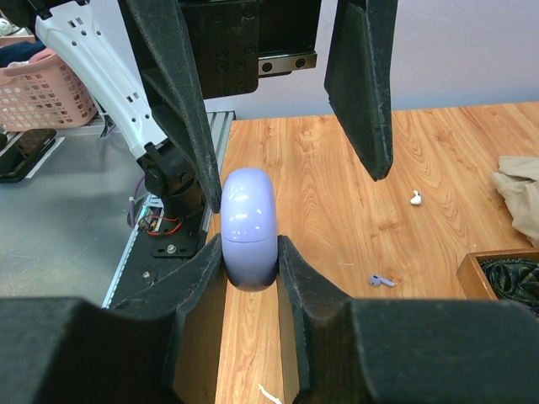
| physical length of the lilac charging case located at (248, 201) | 4.6 centimetres. |
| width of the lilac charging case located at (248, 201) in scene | 2.0 centimetres. |
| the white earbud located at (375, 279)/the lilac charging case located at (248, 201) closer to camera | The lilac charging case. |
